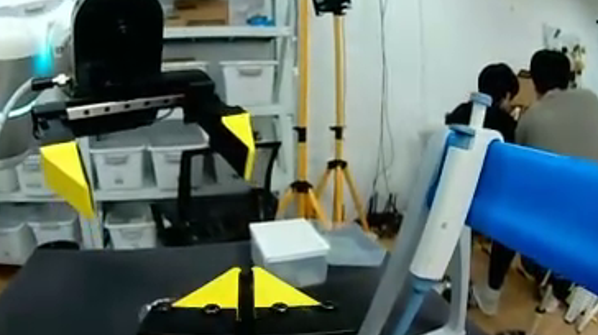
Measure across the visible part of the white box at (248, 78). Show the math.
True size ≈ 23.4 cm
Opposite edges: (248, 62), (250, 106)
Apparent size = √((250 - 248)² + (106 - 62)²) = 44 px
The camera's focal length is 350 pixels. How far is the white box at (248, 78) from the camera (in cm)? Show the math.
Depth = focal length · true size / apparent size = 350 · 23.4 / 44 = 186.1 cm
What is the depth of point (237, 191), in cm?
156.9
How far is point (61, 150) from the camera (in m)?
0.154
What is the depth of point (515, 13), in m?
2.633
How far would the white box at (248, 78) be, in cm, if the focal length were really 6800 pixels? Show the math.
Depth = focal length · true size / apparent size = 6800 · 23.4 / 44 = 3616.4 cm
